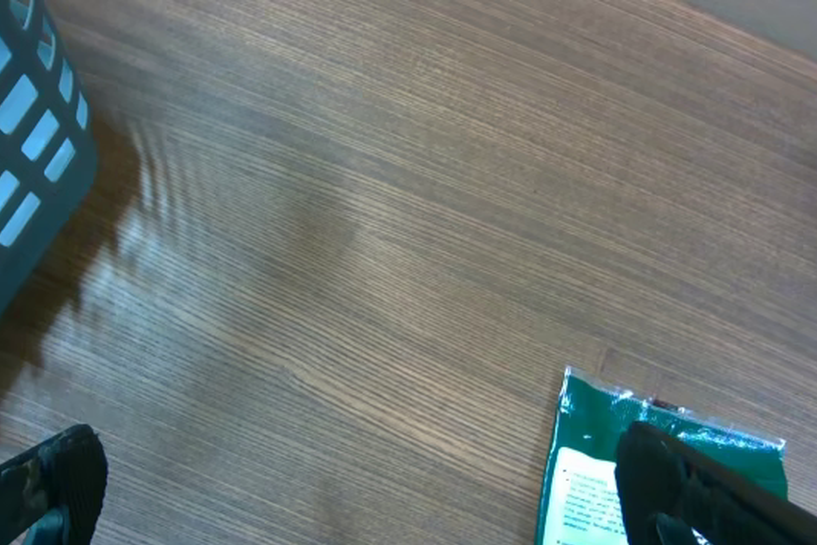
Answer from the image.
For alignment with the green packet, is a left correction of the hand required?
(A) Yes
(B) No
B
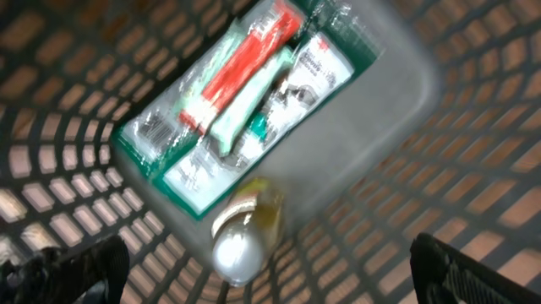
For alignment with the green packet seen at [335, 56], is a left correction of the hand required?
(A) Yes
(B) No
B
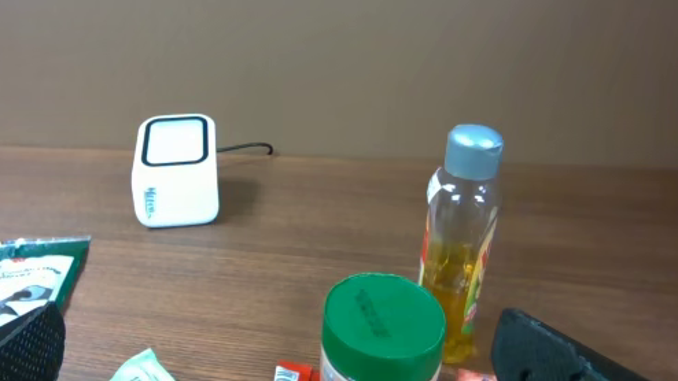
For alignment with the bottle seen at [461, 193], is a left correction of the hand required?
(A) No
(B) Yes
A
